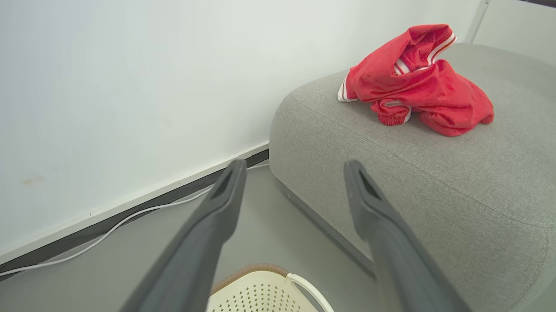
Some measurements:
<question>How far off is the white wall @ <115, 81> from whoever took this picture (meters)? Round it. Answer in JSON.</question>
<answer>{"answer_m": 0.43}</answer>
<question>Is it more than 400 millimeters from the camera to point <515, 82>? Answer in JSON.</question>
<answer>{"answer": true}</answer>
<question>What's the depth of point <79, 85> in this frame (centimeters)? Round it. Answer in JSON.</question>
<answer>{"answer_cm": 40}</answer>
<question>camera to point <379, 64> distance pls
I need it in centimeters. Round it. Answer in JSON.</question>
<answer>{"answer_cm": 35}</answer>
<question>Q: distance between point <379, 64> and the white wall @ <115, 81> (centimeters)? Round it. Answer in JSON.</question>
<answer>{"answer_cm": 44}</answer>
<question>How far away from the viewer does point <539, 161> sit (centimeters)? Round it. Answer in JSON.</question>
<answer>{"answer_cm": 32}</answer>
